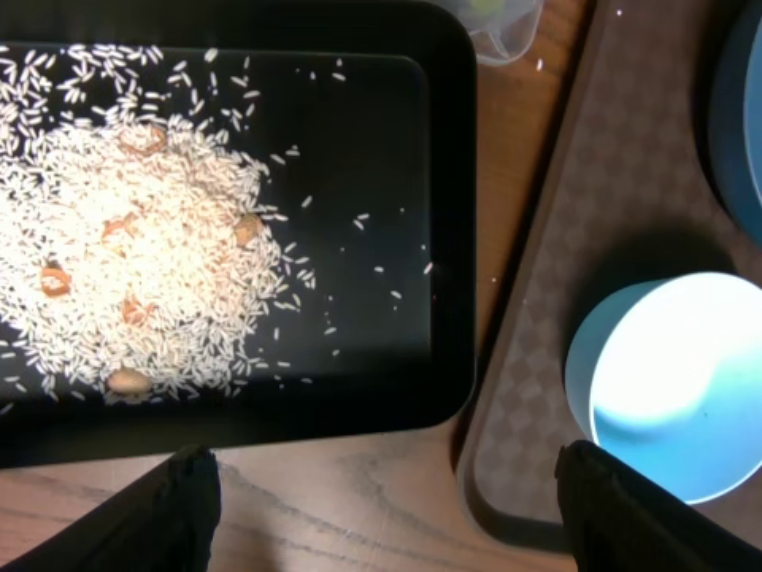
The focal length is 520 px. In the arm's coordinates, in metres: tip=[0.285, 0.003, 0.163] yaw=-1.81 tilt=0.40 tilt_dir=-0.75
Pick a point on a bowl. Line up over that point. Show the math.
Bowl: at (683, 351)
Spot straight below the gripper: (313, 318)
Offset right in the image ≈ 0.205 m
Offset up in the image ≈ -0.022 m
Image right, in the arm's axes = (cos(yaw), sin(yaw)) = (cos(-1.81), sin(-1.81)) = (-0.237, -0.972)
Image up, in the arm's axes = (-sin(yaw), cos(yaw)) = (0.972, -0.237)
Move = offset right * image right + offset up * image up = 0.205 * (-0.237, -0.972) + (-0.022) * (0.972, -0.237) = (-0.070, -0.194) m
Target = tip + move = (0.285, 0.003) + (-0.070, -0.194) = (0.215, -0.191) m
Length of the move = sqrt((-0.070)^2 + (-0.194)^2) = 0.206 m
Lined up to begin with (within 0.02 m)? 0.206 >= 0.02, so no
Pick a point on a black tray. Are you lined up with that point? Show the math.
Black tray: at (397, 175)
Spot straight below the gripper: (313, 318)
Offset right in the image ≈ 0.041 m
Offset up in the image ≈ 0.071 m
Image right, in the arm's axes = (cos(yaw), sin(yaw)) = (cos(-1.81), sin(-1.81)) = (-0.237, -0.972)
Image up, in the arm's axes = (-sin(yaw), cos(yaw)) = (0.972, -0.237)
Move = offset right * image right + offset up * image up = 0.041 * (-0.237, -0.972) + 0.071 * (0.972, -0.237) = (0.059, -0.057) m
Target = tip + move = (0.285, 0.003) + (0.059, -0.057) = (0.344, -0.054) m
Length of the move = sqrt(0.059^2 + (-0.057)^2) = 0.082 m
Lined up (within 0.02 m)? 0.082 >= 0.02, so no
